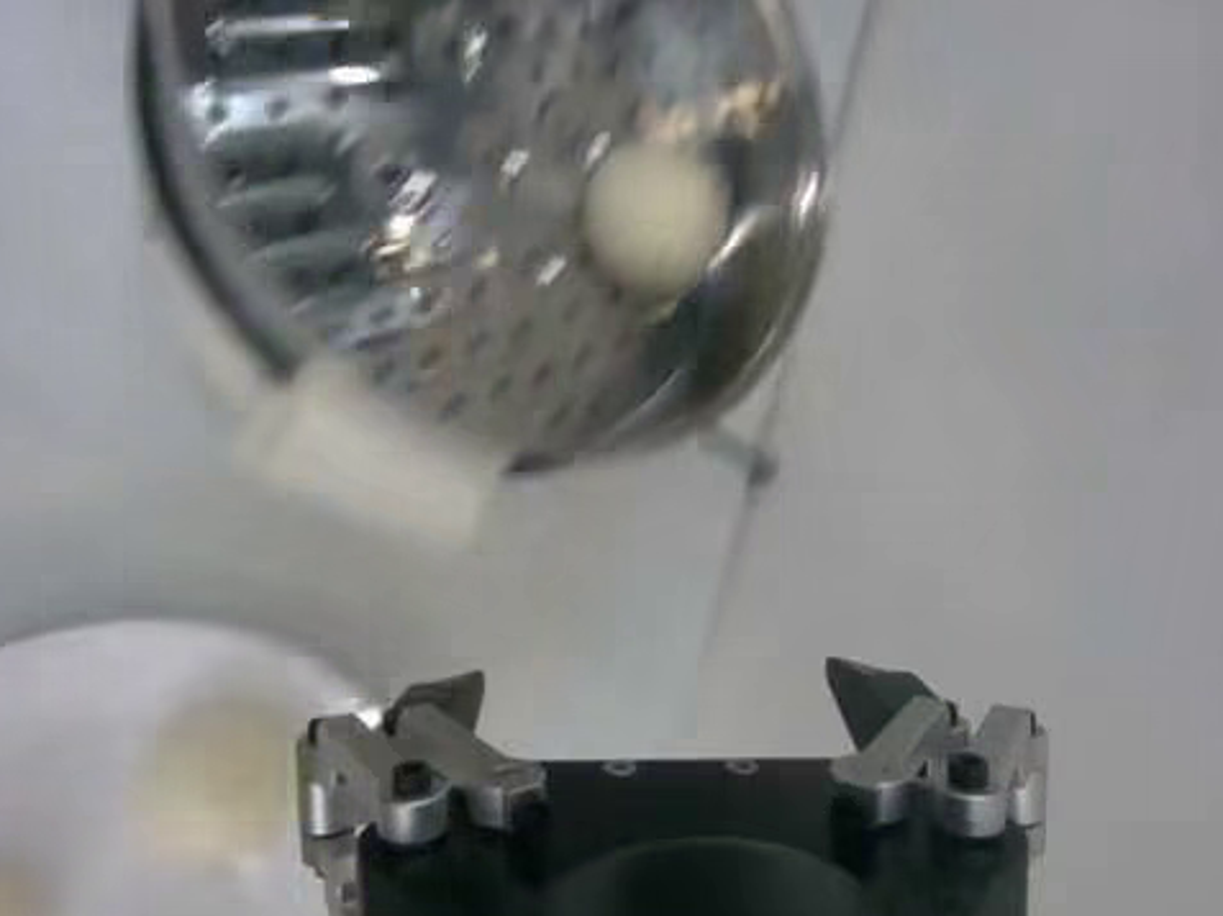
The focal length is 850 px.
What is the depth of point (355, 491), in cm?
31.1
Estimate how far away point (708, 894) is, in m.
0.129
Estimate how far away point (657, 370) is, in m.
0.413
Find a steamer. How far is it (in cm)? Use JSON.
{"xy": [360, 283], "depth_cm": 35.9}
